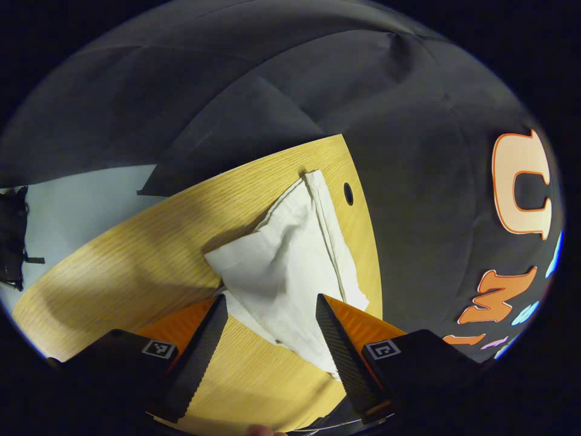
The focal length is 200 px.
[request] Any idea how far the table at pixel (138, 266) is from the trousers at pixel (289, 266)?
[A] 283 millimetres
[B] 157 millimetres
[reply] B
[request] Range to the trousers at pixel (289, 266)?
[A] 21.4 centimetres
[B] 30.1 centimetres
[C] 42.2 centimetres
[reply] A
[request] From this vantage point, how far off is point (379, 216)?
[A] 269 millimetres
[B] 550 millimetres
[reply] B
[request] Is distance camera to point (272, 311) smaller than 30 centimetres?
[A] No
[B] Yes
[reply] B
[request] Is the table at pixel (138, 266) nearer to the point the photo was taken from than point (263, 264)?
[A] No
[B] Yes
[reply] B
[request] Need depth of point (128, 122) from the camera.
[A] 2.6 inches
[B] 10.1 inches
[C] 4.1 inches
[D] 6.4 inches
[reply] B
